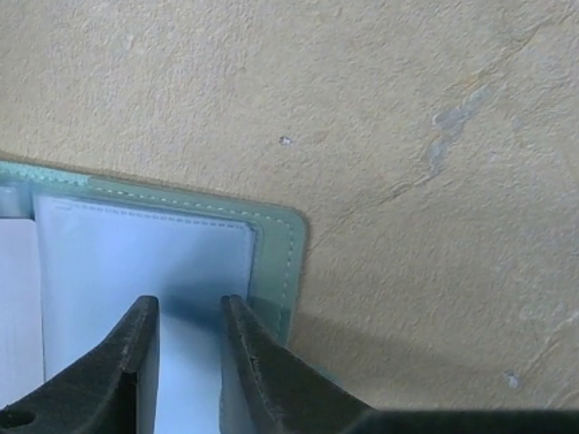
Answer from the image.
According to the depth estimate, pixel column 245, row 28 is 5.3 in from the camera.
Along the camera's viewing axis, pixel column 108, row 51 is 5.5 in out.
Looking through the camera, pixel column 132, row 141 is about 5.8 in away.
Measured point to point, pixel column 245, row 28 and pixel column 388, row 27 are 1.2 in apart.
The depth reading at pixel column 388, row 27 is 5.1 in.
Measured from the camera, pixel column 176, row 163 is 5.7 in away.
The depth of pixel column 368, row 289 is 5.8 in.
